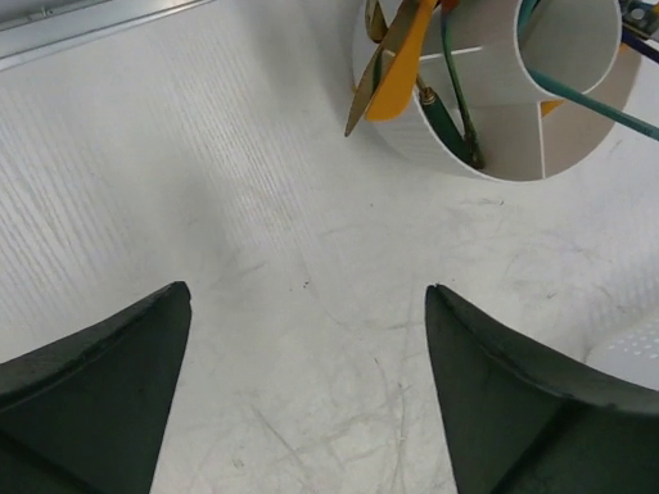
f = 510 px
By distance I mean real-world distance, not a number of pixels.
pixel x=644, y=397 to pixel x=257, y=391 straight line = 0.305 metres.
farther item, pixel x=12, y=1 vs pixel x=257, y=391 = Pixel x=257, y=391.
viewer distance to pixel x=644, y=397 = 0.072 metres.
pixel x=57, y=408 range from camera = 0.075 metres.
pixel x=612, y=186 z distance from camera = 0.413 metres.
real distance pixel x=427, y=59 to pixel x=12, y=1 = 0.237 metres.
nearer the camera, pixel x=427, y=59 or pixel x=321, y=12 = Pixel x=427, y=59.
